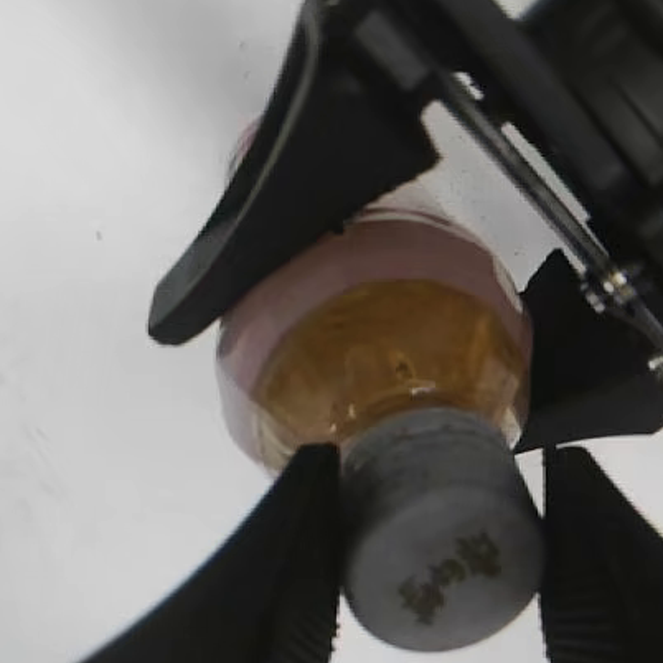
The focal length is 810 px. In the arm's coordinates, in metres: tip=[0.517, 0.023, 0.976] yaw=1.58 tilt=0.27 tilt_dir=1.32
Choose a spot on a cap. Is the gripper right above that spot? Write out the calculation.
Cap: pixel (439, 546)
Spot straight below the gripper: (444, 513)
Offset right in the picture ≈ -0.005 m
Offset up in the picture ≈ 0.006 m (measured parallel to the ground, though from here the point appears below the landing spot)
Picture right, in the arm's axes = (cos(yaw), sin(yaw)) = (cos(1.58), sin(1.58)) = (-0.009, 1.000)
Picture up, in the arm's axes = (-sin(yaw), cos(yaw)) = (-1.000, -0.009)
Move = offset right × picture right + offset up × picture up = -0.005 × (-0.009, 1.000) + 0.006 × (-1.000, -0.009) = (-0.006, -0.005) m
New position = tip + move = (0.517, 0.023) + (-0.006, -0.005) = (0.511, 0.018) m
Length of the move = √((-0.006)² + (-0.005)²) = 0.008 m
Lined up (within 0.02 m)? 0.008 < 0.02, so yes
